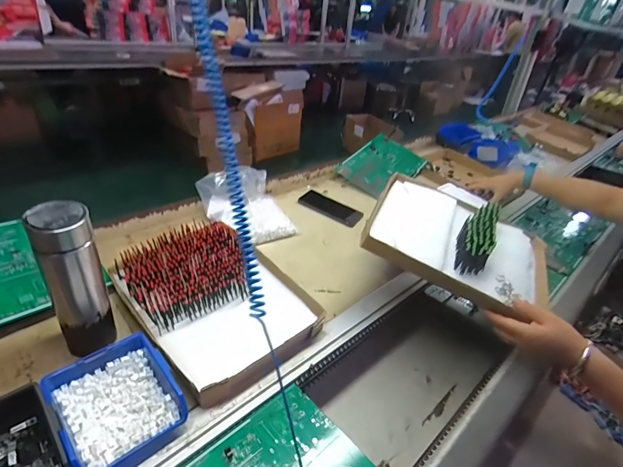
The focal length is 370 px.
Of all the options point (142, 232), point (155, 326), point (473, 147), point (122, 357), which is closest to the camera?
point (122, 357)

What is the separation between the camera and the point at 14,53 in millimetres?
2077

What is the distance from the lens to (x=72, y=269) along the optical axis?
44.4cm

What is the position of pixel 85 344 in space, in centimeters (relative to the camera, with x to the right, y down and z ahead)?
(-32.2, 15.8, 52.3)

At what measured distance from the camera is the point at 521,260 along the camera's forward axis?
2.179 feet

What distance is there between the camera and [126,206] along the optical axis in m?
2.395

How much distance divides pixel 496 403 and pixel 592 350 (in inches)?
5.93

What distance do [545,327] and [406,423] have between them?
258mm

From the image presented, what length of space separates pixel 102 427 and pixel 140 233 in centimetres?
40.0

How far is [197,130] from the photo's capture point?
8.045 ft

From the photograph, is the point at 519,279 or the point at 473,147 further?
the point at 473,147

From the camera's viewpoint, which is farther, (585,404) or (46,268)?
(585,404)

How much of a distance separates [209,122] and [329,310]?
202.7 cm

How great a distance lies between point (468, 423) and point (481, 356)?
24.0 centimetres

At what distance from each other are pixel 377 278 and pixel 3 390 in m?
0.586

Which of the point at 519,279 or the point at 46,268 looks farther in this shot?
the point at 519,279

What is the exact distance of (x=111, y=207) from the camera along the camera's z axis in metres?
2.390

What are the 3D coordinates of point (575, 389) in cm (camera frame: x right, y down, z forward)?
(42.9, 25.4, 59.7)

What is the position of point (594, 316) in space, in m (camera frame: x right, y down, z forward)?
(0.602, 0.177, 0.783)

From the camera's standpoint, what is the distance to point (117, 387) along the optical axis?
465 millimetres

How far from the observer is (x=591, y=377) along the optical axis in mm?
511

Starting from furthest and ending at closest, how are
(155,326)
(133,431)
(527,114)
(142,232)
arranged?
1. (527,114)
2. (142,232)
3. (155,326)
4. (133,431)

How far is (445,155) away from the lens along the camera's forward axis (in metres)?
1.295
